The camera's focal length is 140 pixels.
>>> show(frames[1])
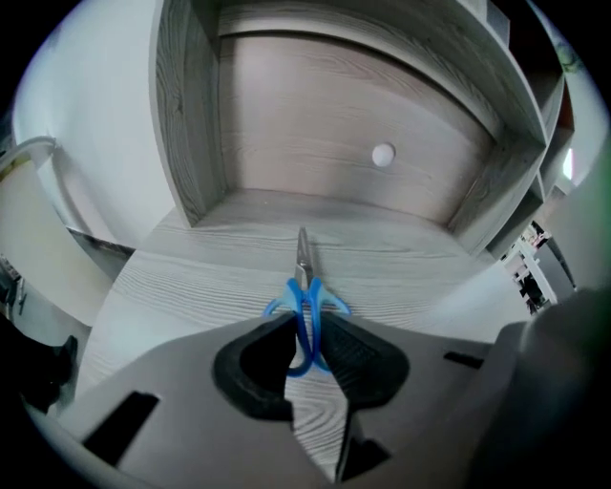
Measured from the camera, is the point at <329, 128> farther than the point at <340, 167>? No.
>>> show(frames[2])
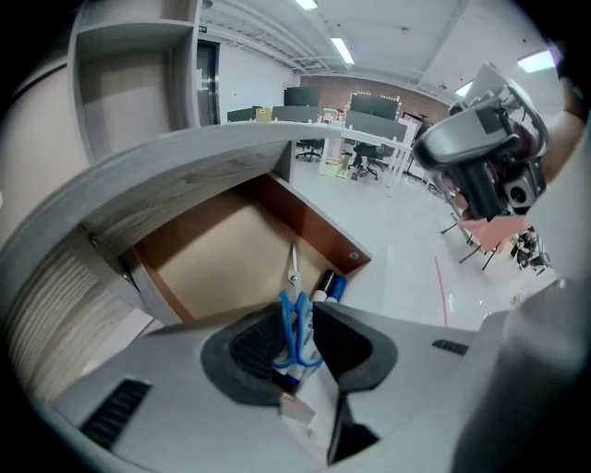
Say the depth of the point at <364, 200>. 143.6 cm.
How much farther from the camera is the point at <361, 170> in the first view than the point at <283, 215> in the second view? 6.1 cm.
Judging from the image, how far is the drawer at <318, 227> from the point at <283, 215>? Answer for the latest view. 4.8 cm.
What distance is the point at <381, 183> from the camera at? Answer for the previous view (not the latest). 25.3 cm.
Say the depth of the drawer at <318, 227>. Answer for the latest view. 16.7 cm.
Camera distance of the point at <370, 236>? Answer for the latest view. 102.8 cm.
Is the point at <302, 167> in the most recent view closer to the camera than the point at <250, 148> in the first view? No.
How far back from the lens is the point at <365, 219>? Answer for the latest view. 118.2 cm.
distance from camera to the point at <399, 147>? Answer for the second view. 107.8 cm.
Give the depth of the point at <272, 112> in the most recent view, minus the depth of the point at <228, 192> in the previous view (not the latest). 121.6 cm.
